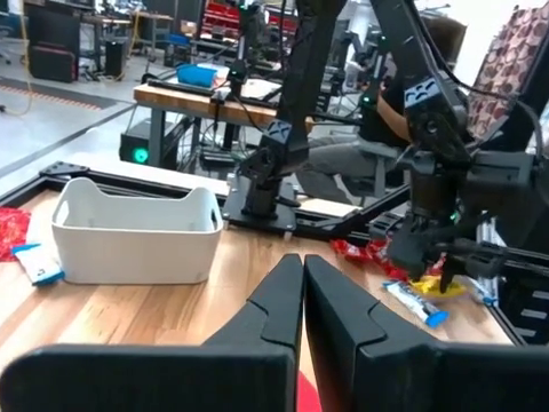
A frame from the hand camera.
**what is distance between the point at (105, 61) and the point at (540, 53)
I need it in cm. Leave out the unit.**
574.1

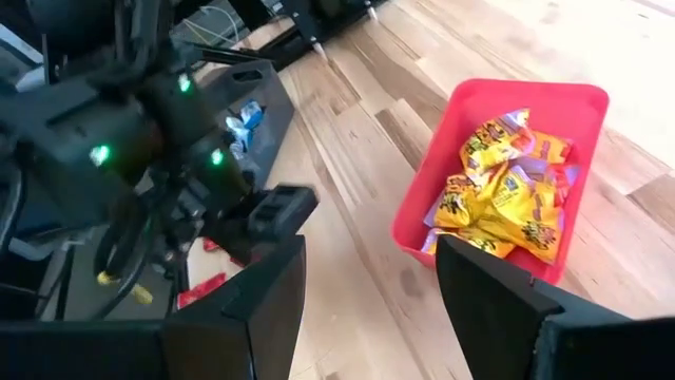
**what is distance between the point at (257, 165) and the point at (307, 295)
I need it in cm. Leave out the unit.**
19.1

